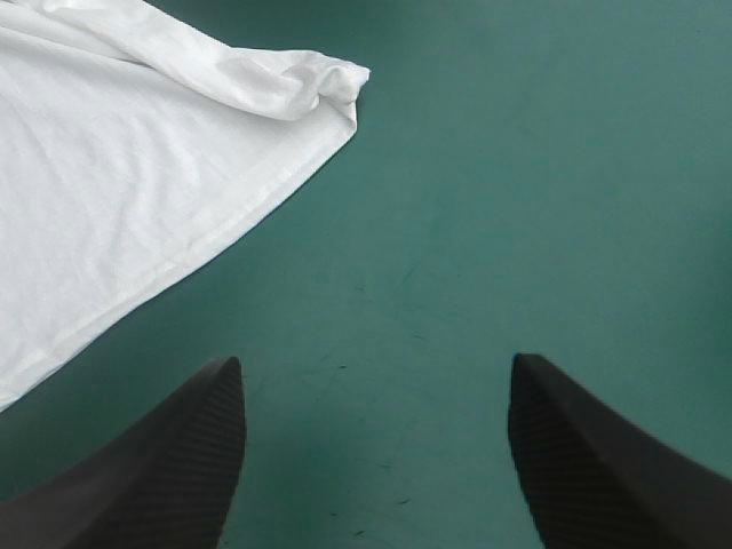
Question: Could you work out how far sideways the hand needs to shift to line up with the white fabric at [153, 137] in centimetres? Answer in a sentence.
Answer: Taken left-right from the claw, the white fabric at [153, 137] is located 15.8 cm to the left.

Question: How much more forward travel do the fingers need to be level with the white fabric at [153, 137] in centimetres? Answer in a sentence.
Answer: Moving straight along its axis, the tool tip reaches the level of the white fabric at [153, 137] after 31.8 cm.

